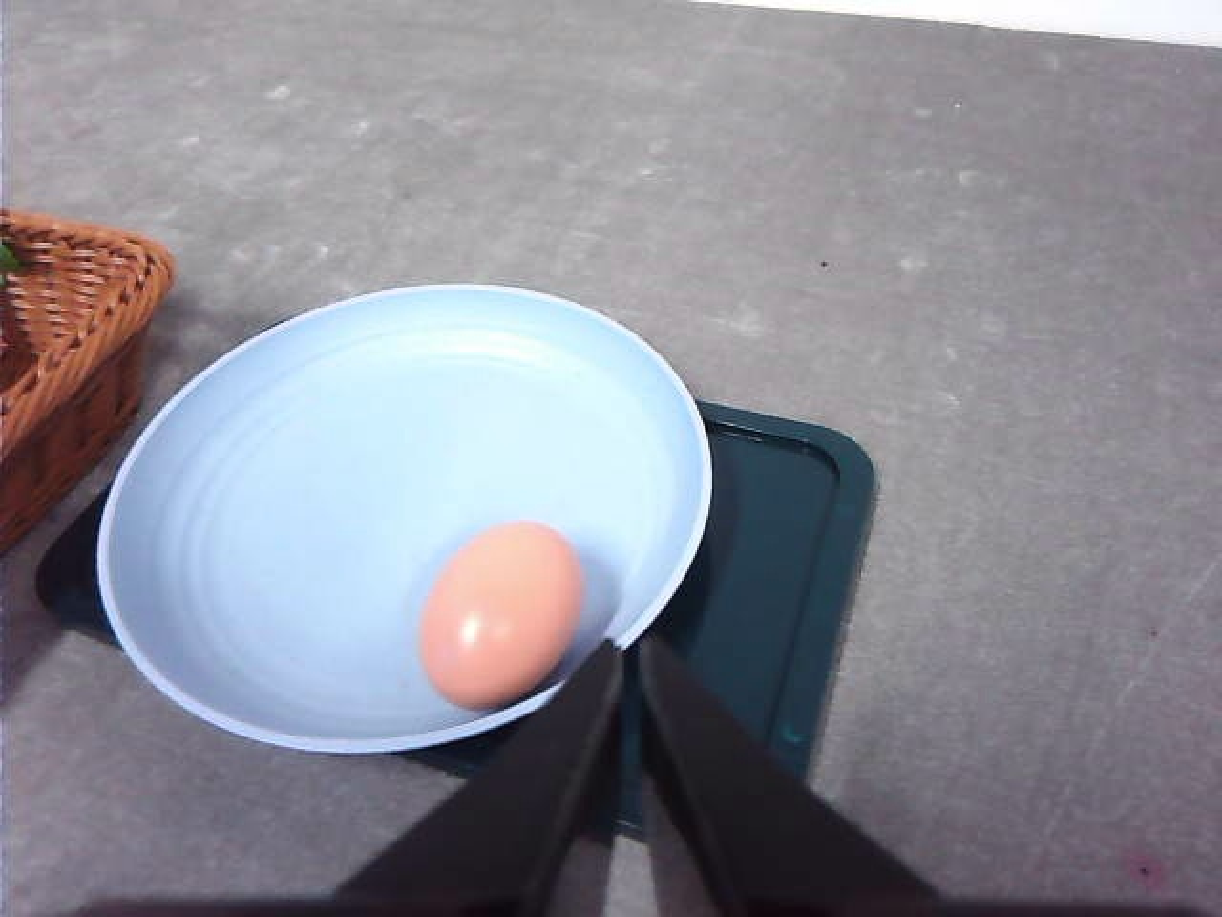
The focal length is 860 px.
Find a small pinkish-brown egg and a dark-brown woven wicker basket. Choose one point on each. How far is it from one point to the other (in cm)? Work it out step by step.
Small pinkish-brown egg: pixel (503, 606), depth ≈ 24.0 cm
Dark-brown woven wicker basket: pixel (65, 281), depth ≈ 34.9 cm
Gap across the image ≈ 22.2 cm
Depth gap = 34.9 - 24.0 = 10.9 cm
Distance = √(gap across the image² + depth gap²) = √(22.2² + 10.9²) = 24.7 cm
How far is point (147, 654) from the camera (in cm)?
24.7
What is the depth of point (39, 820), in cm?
24.7
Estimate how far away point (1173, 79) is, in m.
0.516
